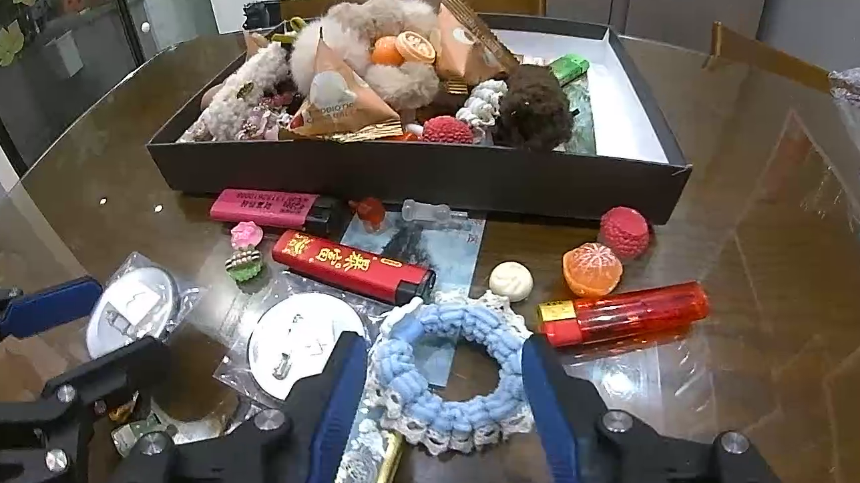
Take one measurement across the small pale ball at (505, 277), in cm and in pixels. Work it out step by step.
Real size: about 1.9 cm
Edge pixels: (492, 271), (531, 290)
Size in the image = sqrt((531 - 492)^2 + (290 - 271)^2) = 43 px
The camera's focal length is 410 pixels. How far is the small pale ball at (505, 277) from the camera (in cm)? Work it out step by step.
Distance from the camera = focal length * real size / size in the image = 410 * 1.9 / 43 = 18.1 cm
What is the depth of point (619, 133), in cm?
25.4
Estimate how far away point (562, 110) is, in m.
0.166
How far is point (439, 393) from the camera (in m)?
0.152
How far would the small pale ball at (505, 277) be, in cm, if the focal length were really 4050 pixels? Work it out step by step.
Distance from the camera = focal length * real size / size in the image = 4050 * 1.9 / 43 = 179.0 cm
